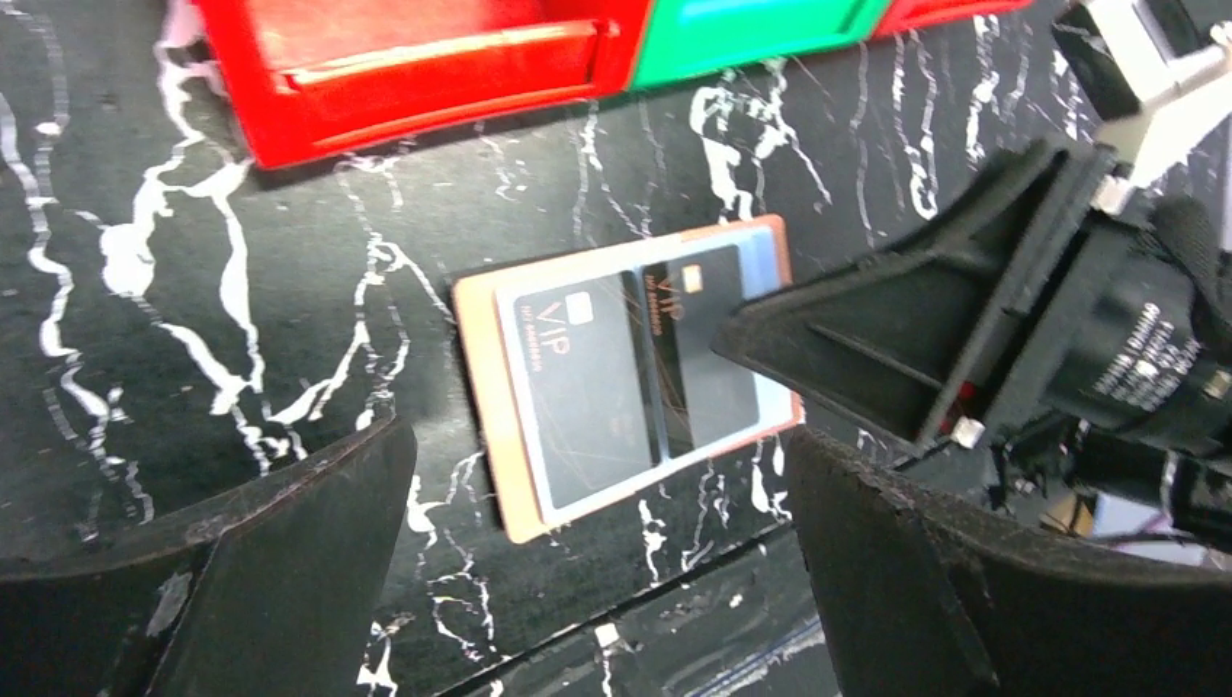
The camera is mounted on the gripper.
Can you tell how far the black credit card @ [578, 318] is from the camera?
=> I'd say 24.3 cm.
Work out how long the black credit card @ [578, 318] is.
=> Estimated 8.4 cm.
